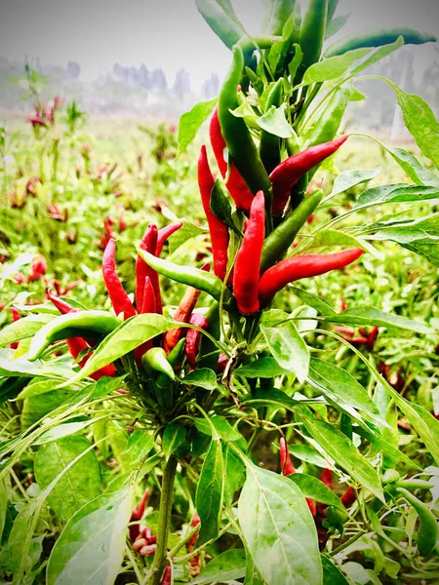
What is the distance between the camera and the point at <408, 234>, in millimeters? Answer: 383 millimeters
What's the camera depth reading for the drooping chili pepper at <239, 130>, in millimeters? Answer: 345 millimeters
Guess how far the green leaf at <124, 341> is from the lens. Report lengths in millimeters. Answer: 322 millimeters
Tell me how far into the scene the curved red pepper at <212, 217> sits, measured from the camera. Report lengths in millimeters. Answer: 379 millimeters
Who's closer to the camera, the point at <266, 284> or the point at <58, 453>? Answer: the point at <266, 284>
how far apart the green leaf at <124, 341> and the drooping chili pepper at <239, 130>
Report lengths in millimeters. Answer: 122 millimeters
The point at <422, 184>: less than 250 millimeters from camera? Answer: no
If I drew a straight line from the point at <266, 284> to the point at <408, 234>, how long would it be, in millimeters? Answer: 89 millimeters
